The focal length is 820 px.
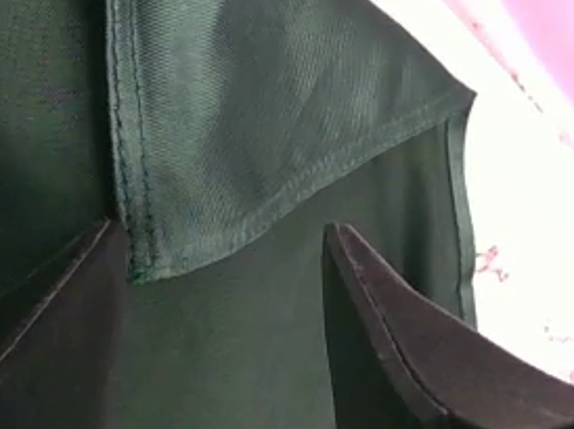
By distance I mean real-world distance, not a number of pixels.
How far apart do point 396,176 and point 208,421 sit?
0.328ft

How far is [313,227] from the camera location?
0.225m

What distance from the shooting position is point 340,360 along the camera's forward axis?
12.3 centimetres

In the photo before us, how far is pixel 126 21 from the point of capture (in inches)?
6.00

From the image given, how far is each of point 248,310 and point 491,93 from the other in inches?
6.38

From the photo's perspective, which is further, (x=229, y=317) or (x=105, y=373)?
(x=229, y=317)

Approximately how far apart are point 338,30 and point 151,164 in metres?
0.076

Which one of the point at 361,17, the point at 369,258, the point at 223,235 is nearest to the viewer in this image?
the point at 369,258

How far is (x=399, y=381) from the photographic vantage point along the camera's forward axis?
0.083m

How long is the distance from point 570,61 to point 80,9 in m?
0.271

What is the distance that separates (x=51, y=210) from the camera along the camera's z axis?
5.97 inches

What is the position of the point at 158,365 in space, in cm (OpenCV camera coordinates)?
(-2.8, 3.3, 18.3)

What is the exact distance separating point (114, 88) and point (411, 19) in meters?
0.136

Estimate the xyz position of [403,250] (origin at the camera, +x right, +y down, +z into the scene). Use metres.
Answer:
(0.038, 0.011, 0.271)

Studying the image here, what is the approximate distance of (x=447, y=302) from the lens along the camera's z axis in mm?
306

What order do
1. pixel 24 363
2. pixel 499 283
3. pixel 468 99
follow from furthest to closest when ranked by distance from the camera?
pixel 499 283, pixel 468 99, pixel 24 363

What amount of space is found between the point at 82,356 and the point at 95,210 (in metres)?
0.050

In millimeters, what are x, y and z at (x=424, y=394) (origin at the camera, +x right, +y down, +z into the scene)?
(13, 17, 78)

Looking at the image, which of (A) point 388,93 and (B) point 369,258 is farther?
(A) point 388,93

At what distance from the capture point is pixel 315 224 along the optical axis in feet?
0.741

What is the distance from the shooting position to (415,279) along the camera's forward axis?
28.2 centimetres

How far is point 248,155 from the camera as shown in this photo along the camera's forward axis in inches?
7.53

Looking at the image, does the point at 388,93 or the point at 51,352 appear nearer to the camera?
the point at 51,352
